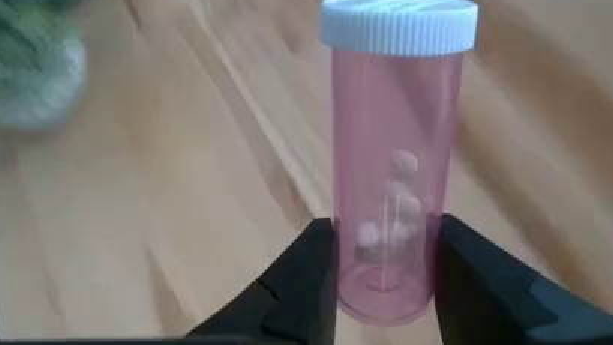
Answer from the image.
Which of the spot at pixel 589,65 and the pink medicine bottle at 385,168 is at the front, depth-wise?
The pink medicine bottle at 385,168.
what is distance between the spot at pixel 360,9 and the pink medicine bottle at 385,168
Measure in centimeters.
2.9cm.
What depth would a depth sensor at the camera report for the spot at pixel 237,5? Measure in centimeters.
35.9cm.
The spot at pixel 342,335 vs the spot at pixel 360,9, which is nearer the lens?
The spot at pixel 360,9.
How far does the spot at pixel 535,293 lie from the point of view of this shot? Measure in centimeters.
6.8cm.
